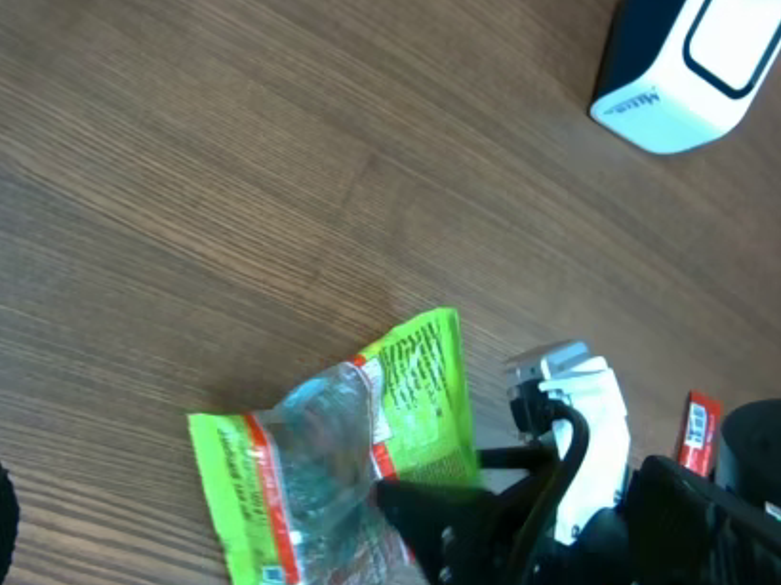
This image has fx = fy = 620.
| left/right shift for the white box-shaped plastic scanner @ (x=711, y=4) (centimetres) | 23.3 to the right |
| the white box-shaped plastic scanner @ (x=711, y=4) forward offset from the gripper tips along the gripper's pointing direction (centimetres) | 33.4 |
